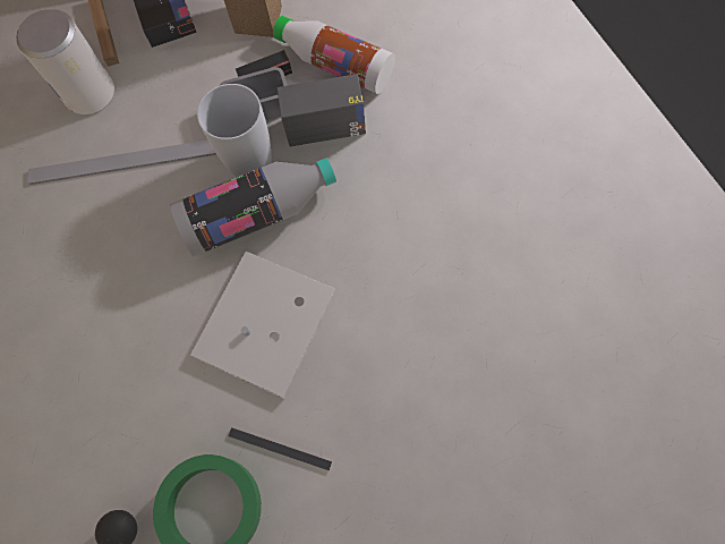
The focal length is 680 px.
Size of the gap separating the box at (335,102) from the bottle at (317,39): 14 millimetres
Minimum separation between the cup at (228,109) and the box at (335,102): 18 millimetres
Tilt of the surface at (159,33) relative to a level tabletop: 90°
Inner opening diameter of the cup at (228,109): 66 millimetres
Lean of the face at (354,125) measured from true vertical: 0°
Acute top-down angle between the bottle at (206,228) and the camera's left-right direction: 23°
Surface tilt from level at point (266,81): 90°
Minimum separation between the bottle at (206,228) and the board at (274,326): 16 millimetres
